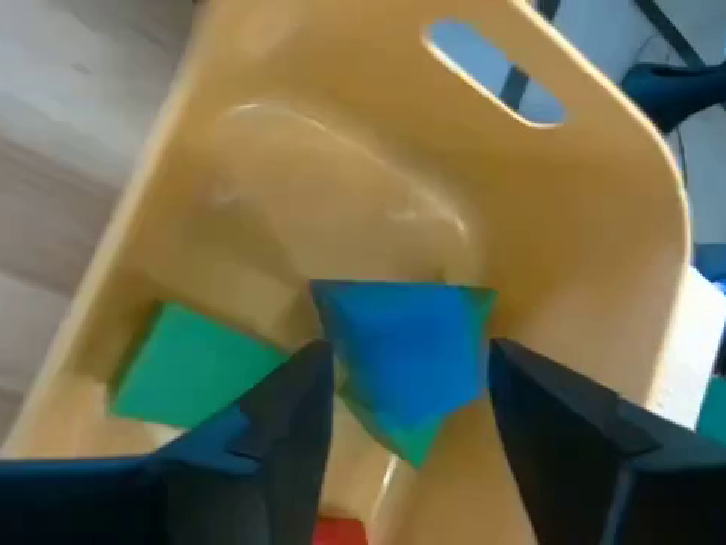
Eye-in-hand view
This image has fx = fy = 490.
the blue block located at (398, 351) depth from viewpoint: 13.4cm.
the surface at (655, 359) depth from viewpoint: 13.9cm.
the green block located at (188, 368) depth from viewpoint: 14.1cm.
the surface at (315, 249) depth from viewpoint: 16.9cm.
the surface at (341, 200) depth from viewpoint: 17.2cm.
